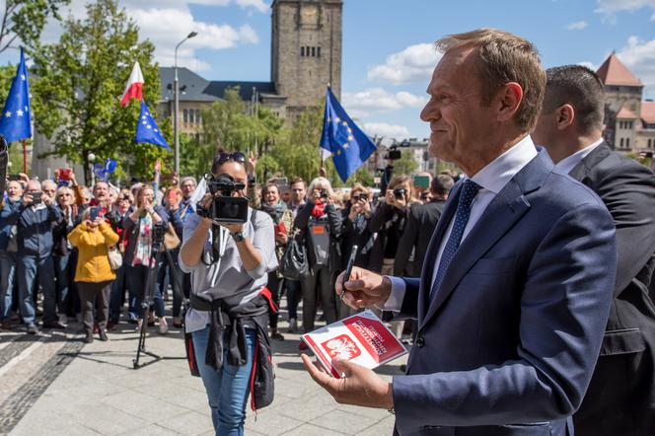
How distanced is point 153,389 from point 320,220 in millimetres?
3245

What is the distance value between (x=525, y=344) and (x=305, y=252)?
6.60 meters

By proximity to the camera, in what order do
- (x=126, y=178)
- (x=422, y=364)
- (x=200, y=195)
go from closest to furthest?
1. (x=422, y=364)
2. (x=200, y=195)
3. (x=126, y=178)

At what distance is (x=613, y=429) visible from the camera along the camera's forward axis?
211 centimetres

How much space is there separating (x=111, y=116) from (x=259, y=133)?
34410 millimetres

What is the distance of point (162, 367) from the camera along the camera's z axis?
6336 millimetres

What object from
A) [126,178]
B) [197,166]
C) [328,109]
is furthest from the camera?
[197,166]

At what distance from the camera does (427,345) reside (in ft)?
5.16

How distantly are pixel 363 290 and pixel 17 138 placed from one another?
958cm

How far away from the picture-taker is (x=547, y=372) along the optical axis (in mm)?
1261

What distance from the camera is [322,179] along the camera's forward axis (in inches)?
324

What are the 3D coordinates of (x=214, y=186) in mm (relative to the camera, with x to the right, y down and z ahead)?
(-629, -173, 3188)

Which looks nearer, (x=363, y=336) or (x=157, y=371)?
(x=363, y=336)

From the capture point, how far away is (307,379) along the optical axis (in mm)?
5984

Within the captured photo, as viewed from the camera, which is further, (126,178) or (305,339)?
(126,178)

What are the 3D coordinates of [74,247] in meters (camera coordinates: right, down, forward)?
(-3.91, 0.45, 8.84)

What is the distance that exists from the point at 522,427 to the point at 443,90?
2.99ft

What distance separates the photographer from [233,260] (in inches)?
135

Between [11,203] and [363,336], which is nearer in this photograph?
[363,336]

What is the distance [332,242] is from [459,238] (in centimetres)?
634

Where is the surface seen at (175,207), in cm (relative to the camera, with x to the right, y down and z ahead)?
(-246, -17, 922)

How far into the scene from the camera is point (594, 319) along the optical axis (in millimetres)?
1283

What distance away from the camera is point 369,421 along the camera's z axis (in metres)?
4.70
